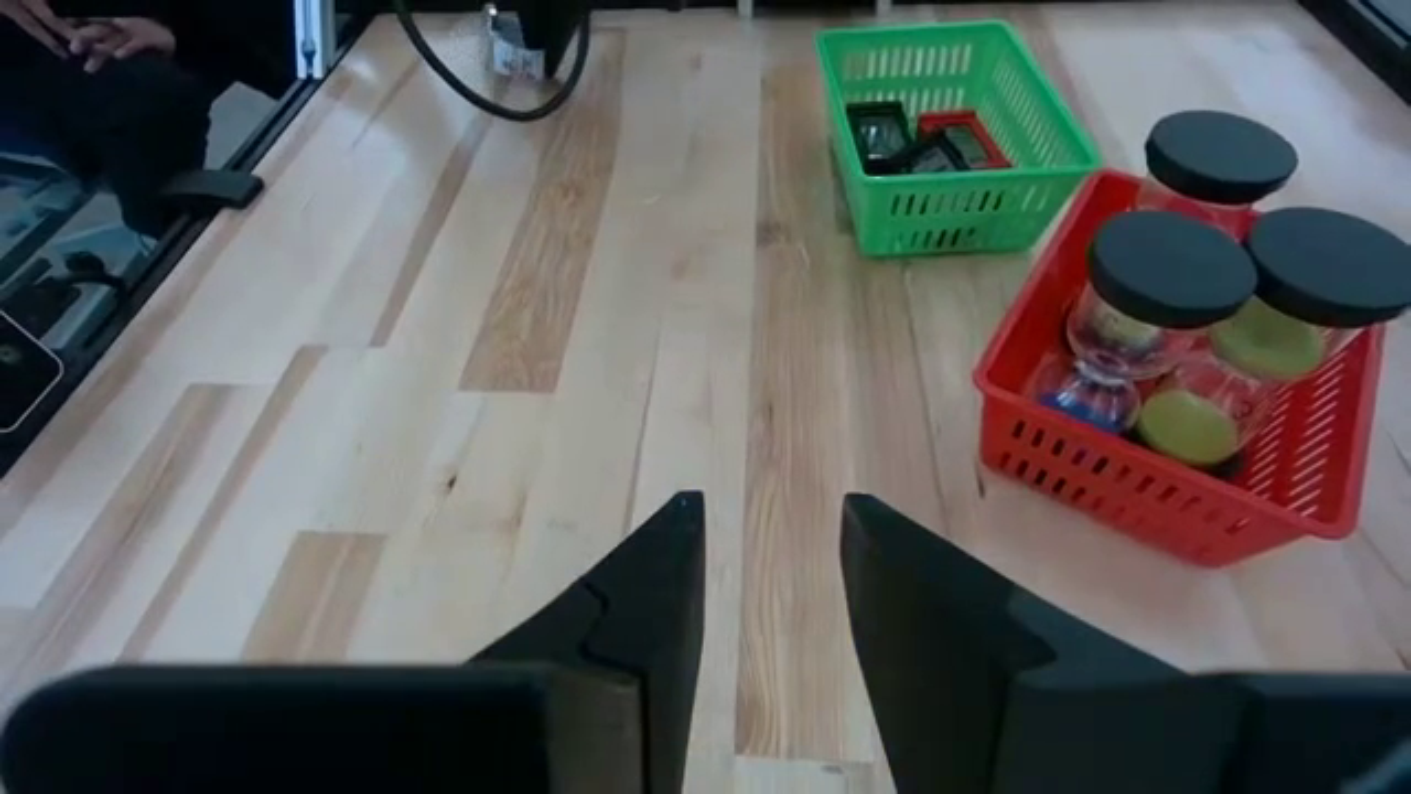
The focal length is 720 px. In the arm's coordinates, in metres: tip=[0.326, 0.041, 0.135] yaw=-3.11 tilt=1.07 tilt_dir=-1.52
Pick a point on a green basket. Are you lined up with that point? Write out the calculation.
Green basket: at (953, 137)
Where the gripper would land if it went straight down: (758, 776)
Error right in the picture ≈ 0.126 m
Error up in the picture ≈ 0.328 m
Picture right, in the arm's axes = (cos(yaw), sin(yaw)) = (cos(-3.11), sin(-3.11)) = (-1.000, -0.032)
Picture up, in the arm's axes = (-sin(yaw), cos(yaw)) = (0.032, -1.000)
Move = error right × picture right + error up × picture up = 0.126 × (-1.000, -0.032) + 0.328 × (0.032, -1.000) = (-0.116, -0.332) m
New position = tip + move = (0.326, 0.041) + (-0.116, -0.332) = (0.210, -0.291) m
Length of the move = √((-0.116)² + (-0.332)²) = 0.352 m
Lined up (within 0.02 m)? 0.352 ≥ 0.02, so no
